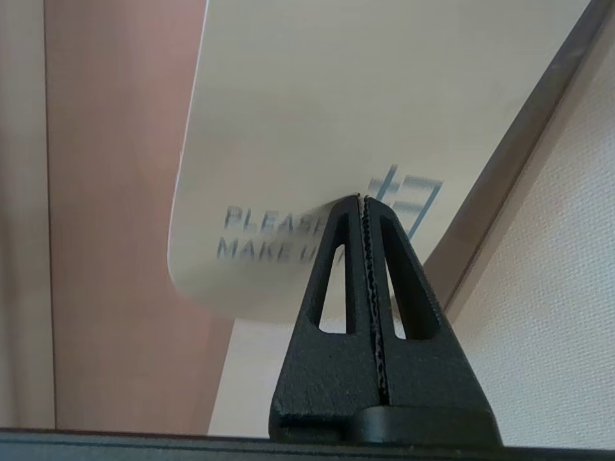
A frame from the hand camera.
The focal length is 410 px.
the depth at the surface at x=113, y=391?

About 49.9 centimeters from the camera.

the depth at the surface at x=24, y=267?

About 47.3 centimeters from the camera.

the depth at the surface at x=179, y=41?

About 29.8 centimeters from the camera.

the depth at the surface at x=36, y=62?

About 41.6 centimeters from the camera.

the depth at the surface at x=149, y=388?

About 44.6 centimeters from the camera.

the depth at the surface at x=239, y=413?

About 29.8 centimeters from the camera.

